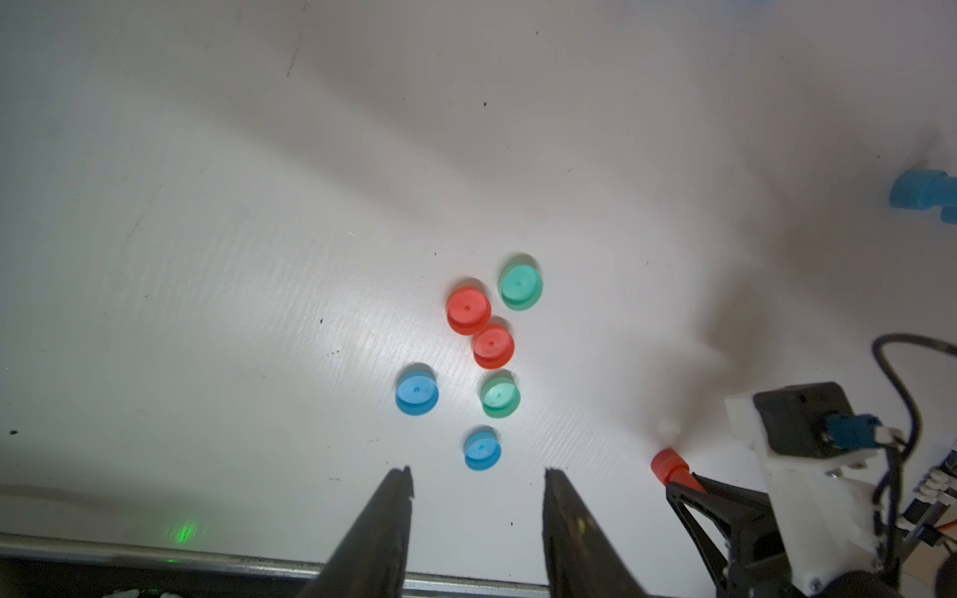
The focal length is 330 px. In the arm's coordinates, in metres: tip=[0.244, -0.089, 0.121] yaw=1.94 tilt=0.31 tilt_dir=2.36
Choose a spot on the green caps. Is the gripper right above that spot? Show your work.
Green caps: at (520, 286)
Where the gripper would land: (422, 325)
Error right in the image ≈ 0.059 m
Error up in the image ≈ 0.019 m
Image right, in the arm's axes = (cos(yaw), sin(yaw)) = (cos(1.94), sin(1.94)) = (-0.361, 0.933)
Image up, in the arm's axes = (-sin(yaw), cos(yaw)) = (-0.933, -0.361)
Move = error right * image right + error up * image up = 0.059 * (-0.361, 0.933) + 0.019 * (-0.933, -0.361) = (-0.039, 0.048) m
New position = tip + move = (0.244, -0.089) + (-0.039, 0.048) = (0.205, -0.041) m
Length of the move = sqrt((-0.039)^2 + 0.048^2) = 0.062 m
Lined up (within 0.02 m)? 0.062 >= 0.02, so no
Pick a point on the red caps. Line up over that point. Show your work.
Red caps: at (468, 308)
Where the gripper would land: (422, 325)
Error right in the image ≈ 0.027 m
Error up in the image ≈ 0.009 m
Image right, in the arm's axes = (cos(yaw), sin(yaw)) = (cos(1.94), sin(1.94)) = (-0.361, 0.933)
Image up, in the arm's axes = (-sin(yaw), cos(yaw)) = (-0.933, -0.361)
Move = error right * image right + error up * image up = 0.027 * (-0.361, 0.933) + 0.009 * (-0.933, -0.361) = (-0.018, 0.022) m
New position = tip + move = (0.244, -0.089) + (-0.018, 0.022) = (0.226, -0.067) m
Length of the move = sqrt((-0.018)^2 + 0.022^2) = 0.028 m
Lined up to begin with (within 0.02 m)? 0.028 >= 0.02, so no
